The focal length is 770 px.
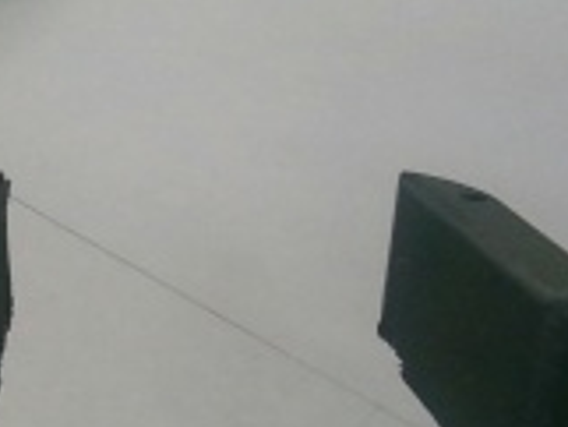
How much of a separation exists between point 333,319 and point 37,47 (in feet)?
0.617

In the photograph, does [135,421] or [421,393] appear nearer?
[421,393]

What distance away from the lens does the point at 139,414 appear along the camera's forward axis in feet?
0.656

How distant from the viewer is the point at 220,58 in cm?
28.8

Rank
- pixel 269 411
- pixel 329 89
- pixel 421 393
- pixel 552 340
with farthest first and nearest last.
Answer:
pixel 329 89
pixel 269 411
pixel 421 393
pixel 552 340

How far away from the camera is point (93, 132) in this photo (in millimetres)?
275

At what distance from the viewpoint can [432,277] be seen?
0.096 meters

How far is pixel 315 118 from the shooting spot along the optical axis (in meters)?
0.259

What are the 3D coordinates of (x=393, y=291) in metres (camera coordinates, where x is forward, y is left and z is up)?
(0.110, -0.014, -0.011)

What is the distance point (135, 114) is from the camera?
0.276m

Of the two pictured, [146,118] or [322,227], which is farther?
[146,118]

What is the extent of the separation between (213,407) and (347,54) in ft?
0.449

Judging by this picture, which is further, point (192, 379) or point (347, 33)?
point (347, 33)

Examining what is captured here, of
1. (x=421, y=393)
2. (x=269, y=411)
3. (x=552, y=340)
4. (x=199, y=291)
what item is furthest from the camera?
(x=199, y=291)

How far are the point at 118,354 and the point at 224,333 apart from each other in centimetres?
3.0

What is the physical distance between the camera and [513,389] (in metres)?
0.082

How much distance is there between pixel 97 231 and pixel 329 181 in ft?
0.246

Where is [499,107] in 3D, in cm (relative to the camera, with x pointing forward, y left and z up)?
(24.7, -6.3, 3.2)

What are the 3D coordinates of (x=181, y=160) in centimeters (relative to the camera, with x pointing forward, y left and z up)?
(25.7, 3.5, 1.8)

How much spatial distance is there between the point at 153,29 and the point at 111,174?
79 mm

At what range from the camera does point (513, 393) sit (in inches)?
3.22

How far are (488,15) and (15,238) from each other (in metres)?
0.177

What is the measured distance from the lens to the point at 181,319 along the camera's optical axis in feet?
0.710
